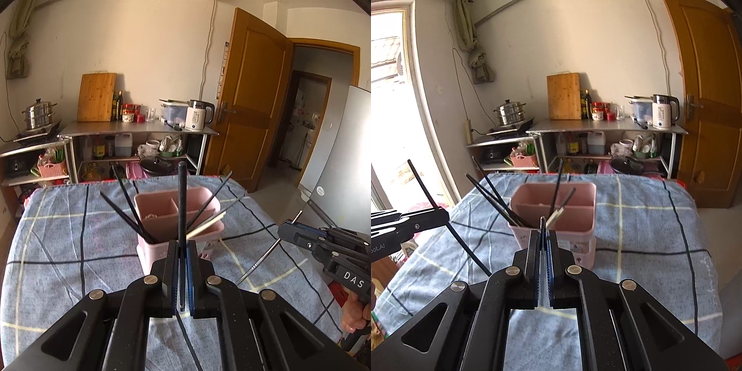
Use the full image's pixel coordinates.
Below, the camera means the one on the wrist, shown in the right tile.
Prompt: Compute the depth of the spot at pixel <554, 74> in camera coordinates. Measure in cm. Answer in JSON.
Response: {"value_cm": 142.9}

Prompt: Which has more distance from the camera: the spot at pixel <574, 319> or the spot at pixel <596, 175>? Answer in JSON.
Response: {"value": "spot at pixel <596, 175>"}

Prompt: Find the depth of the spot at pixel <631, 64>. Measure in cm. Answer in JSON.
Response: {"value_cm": 117.7}

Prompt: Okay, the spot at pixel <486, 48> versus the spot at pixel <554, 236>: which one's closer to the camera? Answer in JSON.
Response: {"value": "spot at pixel <554, 236>"}

